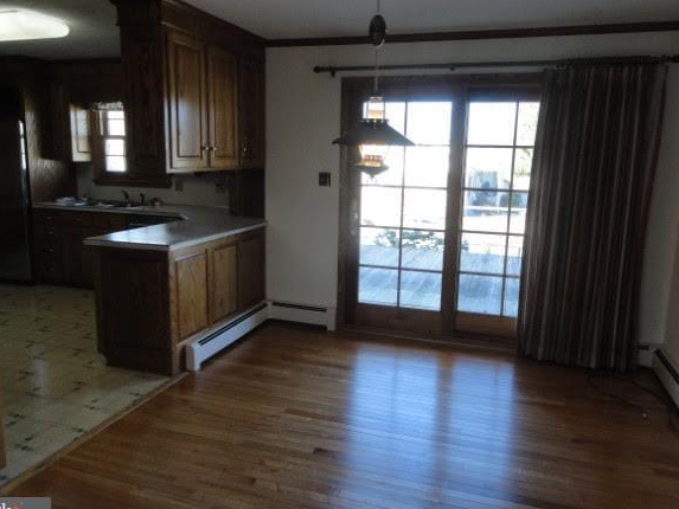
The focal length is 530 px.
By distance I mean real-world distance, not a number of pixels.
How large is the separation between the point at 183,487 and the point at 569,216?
294 cm

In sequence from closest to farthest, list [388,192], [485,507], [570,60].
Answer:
1. [485,507]
2. [570,60]
3. [388,192]

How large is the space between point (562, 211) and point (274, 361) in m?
2.30

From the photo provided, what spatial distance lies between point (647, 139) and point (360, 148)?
238 cm

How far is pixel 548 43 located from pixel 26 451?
13.1 ft

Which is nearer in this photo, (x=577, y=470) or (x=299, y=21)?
(x=577, y=470)

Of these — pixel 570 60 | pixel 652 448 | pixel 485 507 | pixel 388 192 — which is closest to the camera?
pixel 485 507

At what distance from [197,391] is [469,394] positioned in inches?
67.9

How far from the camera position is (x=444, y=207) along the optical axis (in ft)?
13.5

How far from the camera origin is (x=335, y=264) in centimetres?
445

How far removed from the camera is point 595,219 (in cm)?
362

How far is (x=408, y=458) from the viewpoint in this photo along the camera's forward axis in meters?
2.66

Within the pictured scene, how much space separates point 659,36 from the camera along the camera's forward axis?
11.3 feet

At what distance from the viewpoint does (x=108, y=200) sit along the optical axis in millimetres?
5801

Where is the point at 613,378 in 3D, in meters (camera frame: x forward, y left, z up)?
(3.69, -1.90, -0.86)

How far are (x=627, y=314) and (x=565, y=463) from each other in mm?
1498

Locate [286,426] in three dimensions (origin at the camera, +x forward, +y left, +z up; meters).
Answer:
(2.94, 0.30, -0.95)

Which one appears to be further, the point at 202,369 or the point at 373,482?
the point at 202,369

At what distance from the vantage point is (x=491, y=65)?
377 centimetres

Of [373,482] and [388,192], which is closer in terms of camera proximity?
[373,482]

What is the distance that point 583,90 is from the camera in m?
3.54

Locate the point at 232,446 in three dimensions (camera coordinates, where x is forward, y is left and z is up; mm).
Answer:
(2736, 548, -988)

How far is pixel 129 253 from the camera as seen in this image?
3.43 meters
